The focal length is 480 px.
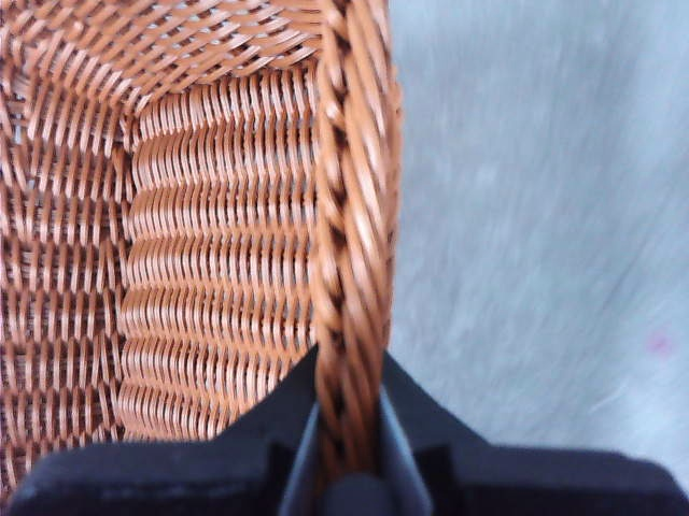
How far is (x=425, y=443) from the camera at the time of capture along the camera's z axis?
0.079m

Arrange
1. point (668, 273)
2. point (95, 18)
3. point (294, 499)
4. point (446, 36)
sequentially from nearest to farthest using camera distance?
point (294, 499)
point (95, 18)
point (668, 273)
point (446, 36)

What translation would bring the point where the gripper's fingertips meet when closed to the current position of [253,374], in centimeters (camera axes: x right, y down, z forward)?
(-4.2, 2.5, 7.4)

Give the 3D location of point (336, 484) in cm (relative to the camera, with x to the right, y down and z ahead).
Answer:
(-0.3, 3.7, 7.9)

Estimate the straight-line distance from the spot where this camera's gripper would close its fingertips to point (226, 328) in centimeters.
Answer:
10.2

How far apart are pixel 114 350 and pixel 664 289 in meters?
0.285

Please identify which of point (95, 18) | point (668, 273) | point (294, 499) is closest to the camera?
point (294, 499)

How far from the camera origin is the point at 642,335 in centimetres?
24.4

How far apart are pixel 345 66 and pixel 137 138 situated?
19.7 centimetres

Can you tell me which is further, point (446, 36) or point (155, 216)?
point (446, 36)

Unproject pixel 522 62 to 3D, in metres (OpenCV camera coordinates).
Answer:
(0.100, -0.114, 0.287)

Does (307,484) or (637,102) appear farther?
(637,102)

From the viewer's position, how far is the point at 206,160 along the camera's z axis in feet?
0.770

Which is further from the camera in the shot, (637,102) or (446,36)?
(446,36)

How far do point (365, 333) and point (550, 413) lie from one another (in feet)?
0.637

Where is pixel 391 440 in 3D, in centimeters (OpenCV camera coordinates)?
(0.7, 3.3, 8.7)

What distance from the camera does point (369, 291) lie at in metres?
0.097

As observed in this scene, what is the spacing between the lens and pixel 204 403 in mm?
222

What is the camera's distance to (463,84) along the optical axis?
0.968ft

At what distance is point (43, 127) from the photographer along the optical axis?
237 millimetres

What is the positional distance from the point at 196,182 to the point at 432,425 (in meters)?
0.187

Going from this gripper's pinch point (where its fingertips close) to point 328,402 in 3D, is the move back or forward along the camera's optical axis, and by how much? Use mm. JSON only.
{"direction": "back", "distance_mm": 36}

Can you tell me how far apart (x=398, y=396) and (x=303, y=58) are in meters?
0.162

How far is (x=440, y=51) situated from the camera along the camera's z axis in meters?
0.304

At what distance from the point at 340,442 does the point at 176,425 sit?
0.531 ft

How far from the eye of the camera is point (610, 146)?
0.264 m

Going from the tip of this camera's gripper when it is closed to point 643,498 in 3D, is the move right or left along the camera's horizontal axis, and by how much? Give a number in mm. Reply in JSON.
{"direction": "right", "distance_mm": 32}
